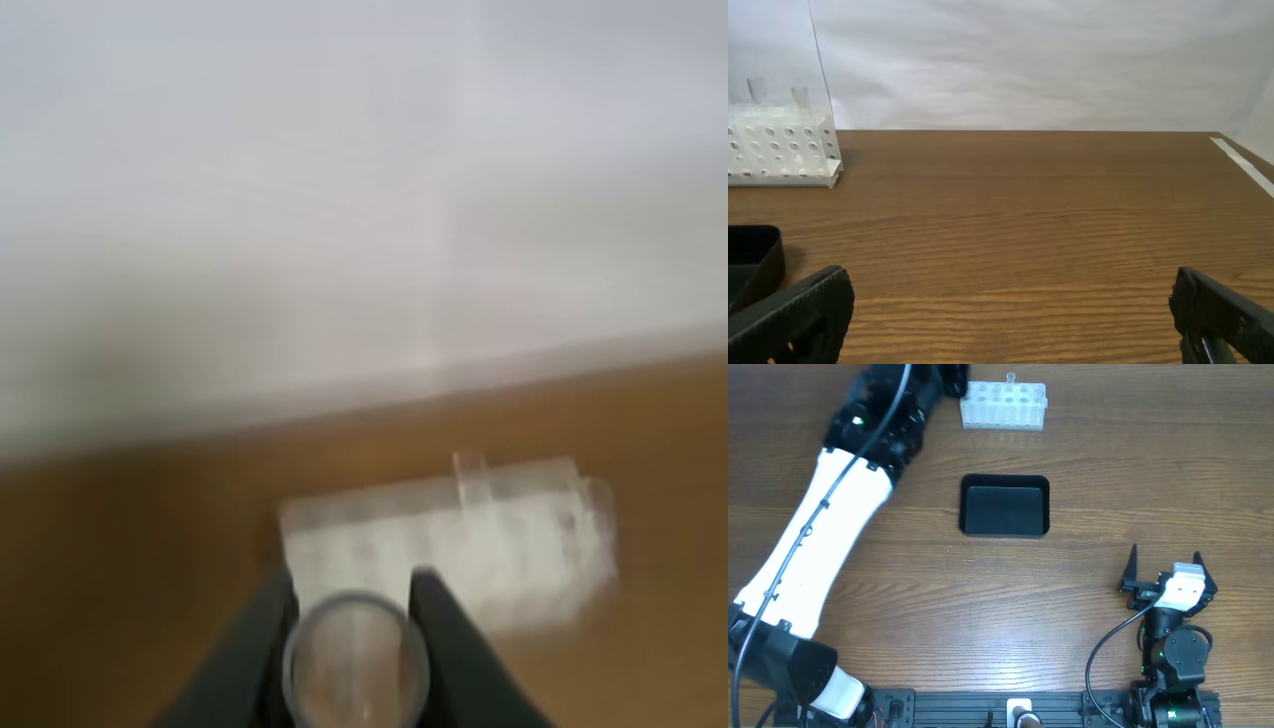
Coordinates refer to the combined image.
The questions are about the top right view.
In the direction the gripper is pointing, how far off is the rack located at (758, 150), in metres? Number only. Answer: 0.269
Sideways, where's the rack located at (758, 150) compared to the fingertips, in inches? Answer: 12.9 to the left
